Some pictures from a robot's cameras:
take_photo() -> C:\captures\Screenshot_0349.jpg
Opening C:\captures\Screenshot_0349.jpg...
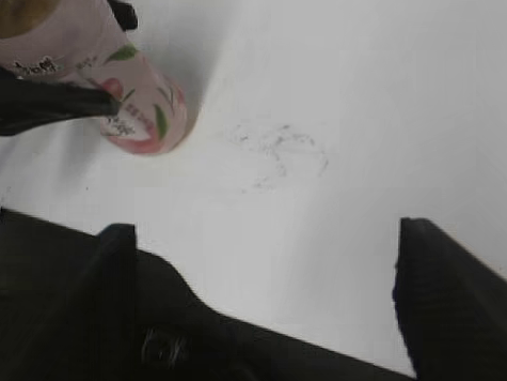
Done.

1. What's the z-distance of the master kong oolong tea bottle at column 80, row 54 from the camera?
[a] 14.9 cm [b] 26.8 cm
b
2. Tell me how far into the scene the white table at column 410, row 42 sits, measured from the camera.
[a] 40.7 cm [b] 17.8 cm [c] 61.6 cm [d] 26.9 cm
a
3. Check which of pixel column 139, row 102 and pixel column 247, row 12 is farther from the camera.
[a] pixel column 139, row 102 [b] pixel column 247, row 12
b
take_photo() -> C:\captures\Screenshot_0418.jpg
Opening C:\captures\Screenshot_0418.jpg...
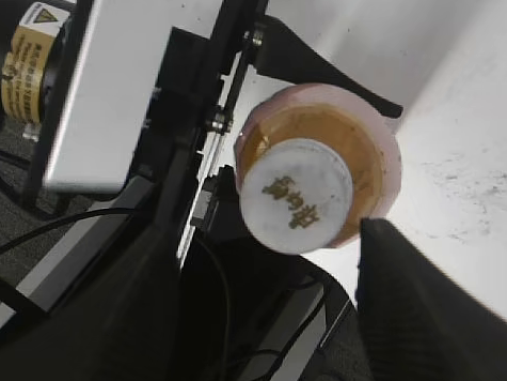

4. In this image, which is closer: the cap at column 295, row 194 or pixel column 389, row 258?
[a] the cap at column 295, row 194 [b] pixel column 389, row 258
b
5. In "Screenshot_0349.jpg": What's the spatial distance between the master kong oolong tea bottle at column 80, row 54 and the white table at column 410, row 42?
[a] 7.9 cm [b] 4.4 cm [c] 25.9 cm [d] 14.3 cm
c
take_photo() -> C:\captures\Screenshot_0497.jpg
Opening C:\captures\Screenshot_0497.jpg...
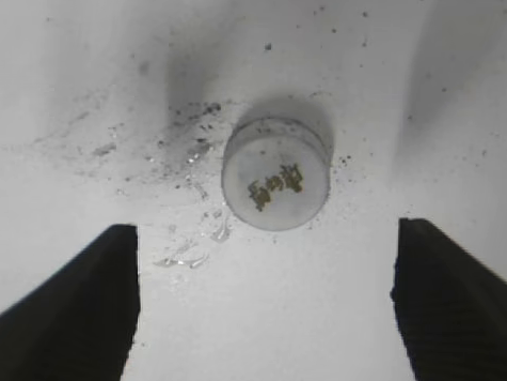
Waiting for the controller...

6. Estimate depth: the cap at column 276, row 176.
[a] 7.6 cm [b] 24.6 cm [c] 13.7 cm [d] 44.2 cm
c
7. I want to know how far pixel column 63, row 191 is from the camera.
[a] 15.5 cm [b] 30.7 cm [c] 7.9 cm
a
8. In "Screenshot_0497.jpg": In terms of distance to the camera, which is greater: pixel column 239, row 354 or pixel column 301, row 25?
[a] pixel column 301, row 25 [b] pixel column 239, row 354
b
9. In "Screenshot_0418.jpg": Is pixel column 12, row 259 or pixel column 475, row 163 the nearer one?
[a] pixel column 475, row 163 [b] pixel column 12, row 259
a
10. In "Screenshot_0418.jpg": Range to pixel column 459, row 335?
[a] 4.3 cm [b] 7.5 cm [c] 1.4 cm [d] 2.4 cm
b
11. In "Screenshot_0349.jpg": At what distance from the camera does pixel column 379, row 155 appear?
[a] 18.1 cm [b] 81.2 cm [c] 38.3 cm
c
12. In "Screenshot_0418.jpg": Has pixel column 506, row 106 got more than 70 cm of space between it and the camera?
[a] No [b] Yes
a
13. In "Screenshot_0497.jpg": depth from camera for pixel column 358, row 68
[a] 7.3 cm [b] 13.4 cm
b
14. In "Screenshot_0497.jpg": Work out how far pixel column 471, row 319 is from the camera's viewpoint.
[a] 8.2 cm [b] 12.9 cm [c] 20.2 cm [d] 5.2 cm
a
